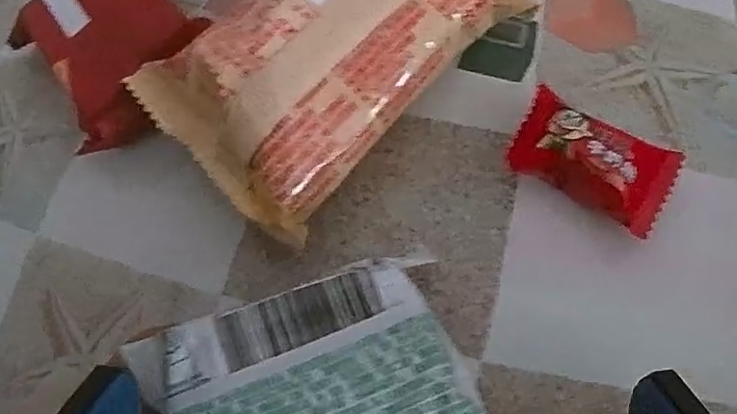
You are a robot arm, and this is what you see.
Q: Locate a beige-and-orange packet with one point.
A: [341, 79]
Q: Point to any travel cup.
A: no travel cup in view
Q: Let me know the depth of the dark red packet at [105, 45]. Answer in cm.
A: 15.2
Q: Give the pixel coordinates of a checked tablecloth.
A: [563, 291]
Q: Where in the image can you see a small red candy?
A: [596, 161]
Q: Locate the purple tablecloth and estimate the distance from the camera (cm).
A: purple tablecloth not visible
